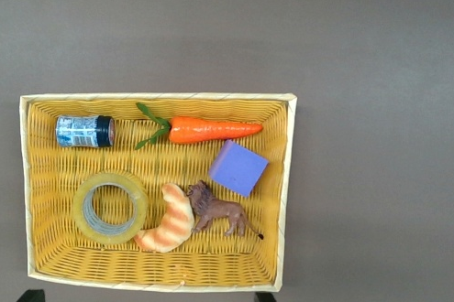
The distance of the yellow basket near x=212, y=262 from the croissant near x=175, y=229 is about 8.4 centimetres.
The span of the tape from edge to edge is 11.1 centimetres.
Edge to edge, the yellow basket spans 37.8 centimetres.
